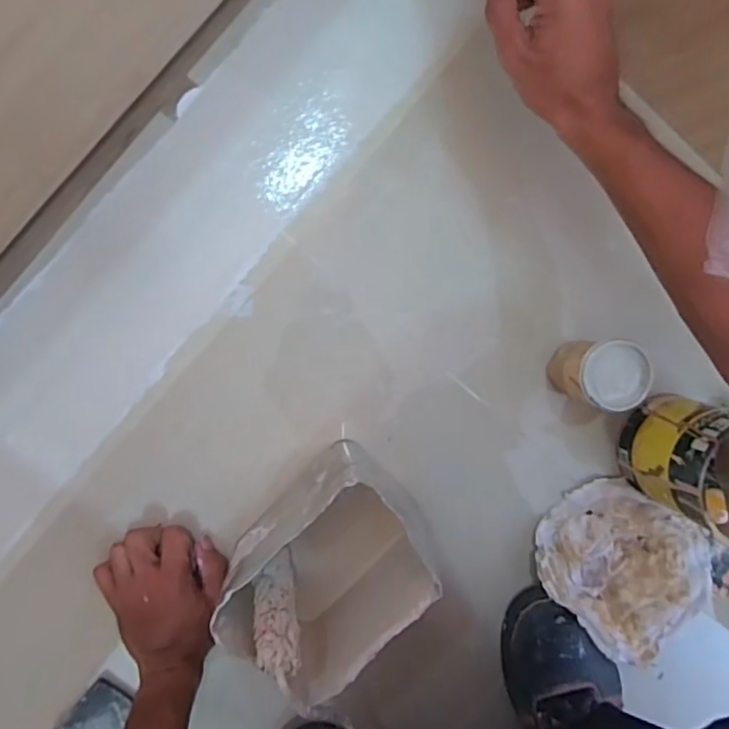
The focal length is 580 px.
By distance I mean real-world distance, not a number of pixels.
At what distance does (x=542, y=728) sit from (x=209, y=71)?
0.65 meters

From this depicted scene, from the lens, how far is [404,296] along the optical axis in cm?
54.2

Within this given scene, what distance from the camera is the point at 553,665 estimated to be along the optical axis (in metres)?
0.53

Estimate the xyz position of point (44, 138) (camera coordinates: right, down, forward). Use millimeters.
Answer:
(-233, -165, 426)

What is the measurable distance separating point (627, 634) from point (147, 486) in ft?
1.57

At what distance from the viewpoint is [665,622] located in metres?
0.58

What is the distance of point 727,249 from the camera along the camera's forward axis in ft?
1.09

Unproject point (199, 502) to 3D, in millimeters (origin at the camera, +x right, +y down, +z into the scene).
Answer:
(-156, 130, 559)

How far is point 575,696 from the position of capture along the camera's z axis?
1.748 feet

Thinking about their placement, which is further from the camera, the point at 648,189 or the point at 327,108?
the point at 327,108

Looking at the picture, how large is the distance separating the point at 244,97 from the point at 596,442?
0.47 metres

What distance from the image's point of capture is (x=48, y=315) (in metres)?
0.53

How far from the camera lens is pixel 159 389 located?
1.760ft

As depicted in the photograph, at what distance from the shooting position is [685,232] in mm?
354

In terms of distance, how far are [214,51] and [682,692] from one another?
0.80m

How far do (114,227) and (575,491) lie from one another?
0.50 metres

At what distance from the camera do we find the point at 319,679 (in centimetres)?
45.7

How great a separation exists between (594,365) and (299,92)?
361mm

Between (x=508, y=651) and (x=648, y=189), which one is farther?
(x=508, y=651)

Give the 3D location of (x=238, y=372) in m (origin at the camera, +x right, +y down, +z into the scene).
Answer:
(-0.117, 0.008, 0.545)
